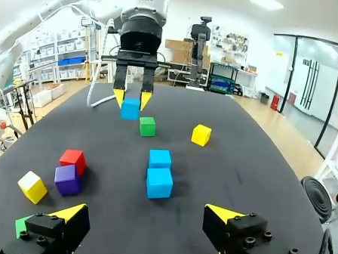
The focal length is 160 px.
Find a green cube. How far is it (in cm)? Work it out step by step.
Position in the image: (148, 126)
Opposite edges: (147, 116), (147, 136)
Span in the image = 136 - 116 = 20 px
Physical span: about 4.2 cm
Distance from the camera = focal length * physical span / span in the image = 160 * 4.2 / 20 = 33.6 cm
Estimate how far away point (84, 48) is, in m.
3.42
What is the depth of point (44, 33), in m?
3.04
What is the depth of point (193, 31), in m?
1.90
